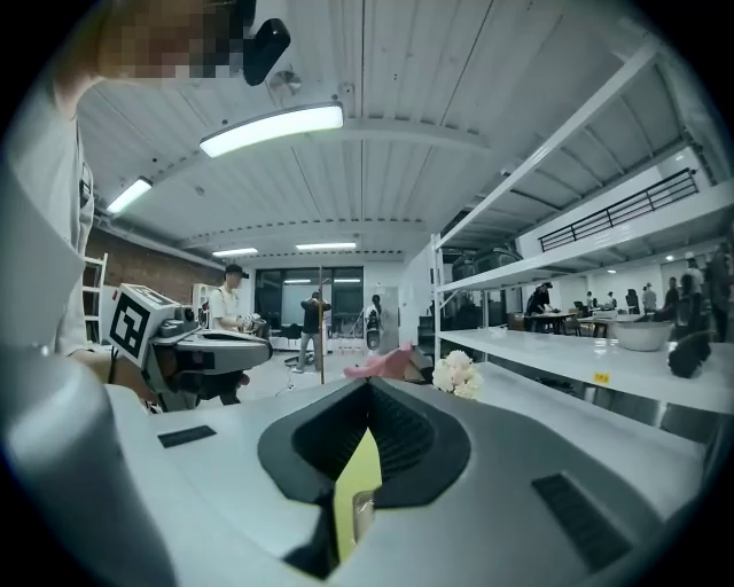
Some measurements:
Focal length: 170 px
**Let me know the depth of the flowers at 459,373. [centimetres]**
38 cm from the camera.

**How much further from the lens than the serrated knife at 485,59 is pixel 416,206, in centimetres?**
I can't tell, because I don't see any serrated knife.

